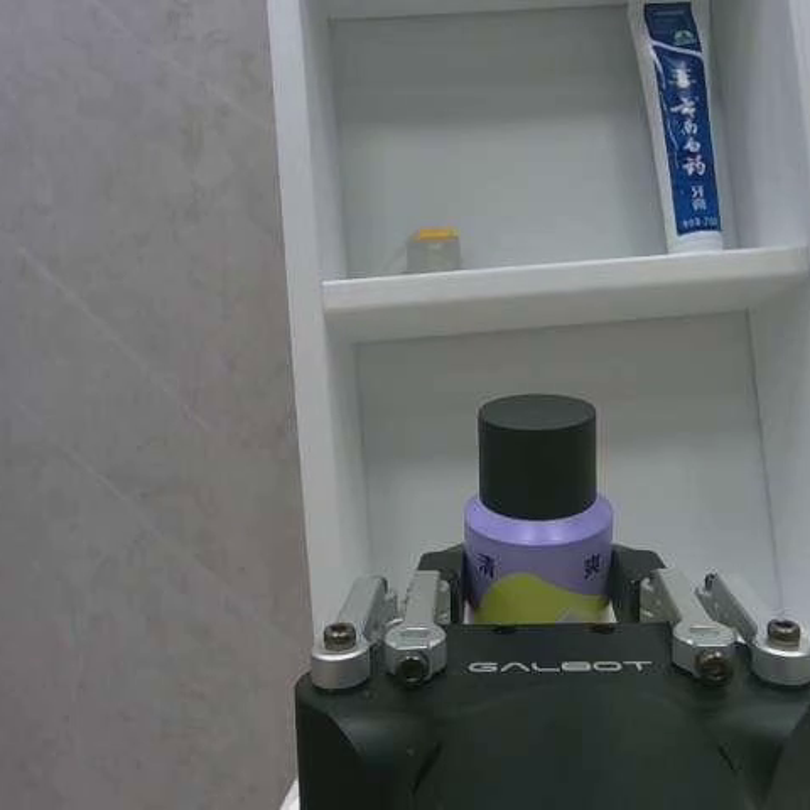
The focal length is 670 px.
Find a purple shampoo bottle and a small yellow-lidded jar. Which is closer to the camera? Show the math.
Purple shampoo bottle: pixel (535, 505), depth ≈ 17.9 cm
Small yellow-lidded jar: pixel (432, 250), depth ≈ 40.9 cm
Compare the depths: 17.9 < 40.9
Answer: purple shampoo bottle
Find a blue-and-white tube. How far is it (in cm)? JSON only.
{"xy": [685, 117], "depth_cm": 40.0}
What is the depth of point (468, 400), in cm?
44.2
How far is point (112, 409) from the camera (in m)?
0.442
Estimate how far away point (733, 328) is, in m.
0.448
